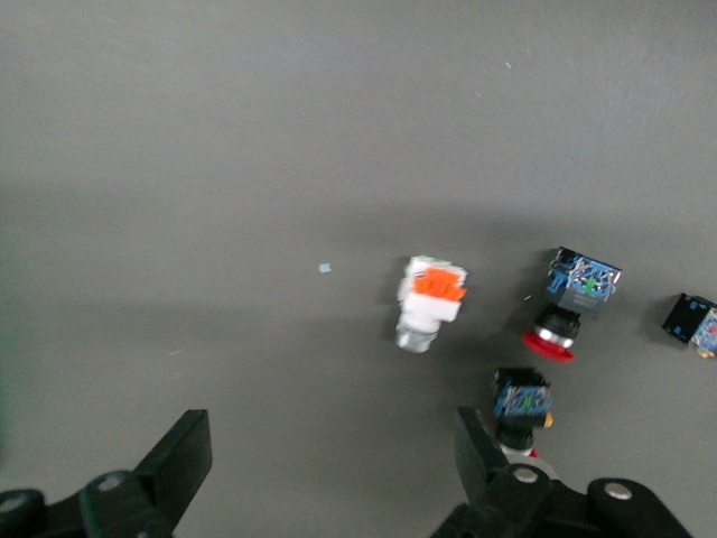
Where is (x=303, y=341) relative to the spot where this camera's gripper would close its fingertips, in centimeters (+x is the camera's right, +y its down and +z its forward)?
(-3.4, -1.1, 16.7)

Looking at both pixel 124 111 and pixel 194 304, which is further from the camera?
pixel 194 304

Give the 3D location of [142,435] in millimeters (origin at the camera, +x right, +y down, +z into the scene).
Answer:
(-179, 132, 353)

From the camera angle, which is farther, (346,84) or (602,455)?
(602,455)

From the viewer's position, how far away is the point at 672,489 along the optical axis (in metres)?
0.405

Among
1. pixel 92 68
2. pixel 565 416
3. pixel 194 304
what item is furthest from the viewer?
pixel 565 416

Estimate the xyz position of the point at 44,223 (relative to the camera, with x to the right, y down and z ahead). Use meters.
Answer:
(-0.215, -0.034, 0.291)

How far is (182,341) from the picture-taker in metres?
0.326

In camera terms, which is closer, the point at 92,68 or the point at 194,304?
the point at 92,68

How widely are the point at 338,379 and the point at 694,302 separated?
10.82 inches

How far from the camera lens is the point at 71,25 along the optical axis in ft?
0.829

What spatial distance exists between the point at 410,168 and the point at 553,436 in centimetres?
26.5

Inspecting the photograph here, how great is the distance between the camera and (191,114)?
10.73 inches

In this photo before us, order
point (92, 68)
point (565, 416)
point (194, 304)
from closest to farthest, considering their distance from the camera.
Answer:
1. point (92, 68)
2. point (194, 304)
3. point (565, 416)

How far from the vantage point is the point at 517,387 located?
12.80 inches

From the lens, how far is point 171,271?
0.307m

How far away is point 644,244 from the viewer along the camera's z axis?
1.048ft

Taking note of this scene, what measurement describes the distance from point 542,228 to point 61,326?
35.9cm

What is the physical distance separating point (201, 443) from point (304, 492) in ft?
0.901

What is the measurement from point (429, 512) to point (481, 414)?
4.52 inches

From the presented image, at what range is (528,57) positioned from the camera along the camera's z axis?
0.892 feet

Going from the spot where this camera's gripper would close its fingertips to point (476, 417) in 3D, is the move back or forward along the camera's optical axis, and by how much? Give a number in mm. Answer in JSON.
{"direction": "back", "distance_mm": 24}

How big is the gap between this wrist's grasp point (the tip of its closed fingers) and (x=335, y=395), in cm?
18.9

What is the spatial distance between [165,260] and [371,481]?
25.5cm

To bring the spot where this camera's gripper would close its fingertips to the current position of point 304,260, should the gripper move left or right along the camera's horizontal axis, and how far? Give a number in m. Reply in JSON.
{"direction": "left", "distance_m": 0.031}

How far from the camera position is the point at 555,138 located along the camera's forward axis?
29.0 centimetres

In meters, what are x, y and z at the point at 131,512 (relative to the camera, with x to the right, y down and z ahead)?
(-0.048, 0.050, 0.090)
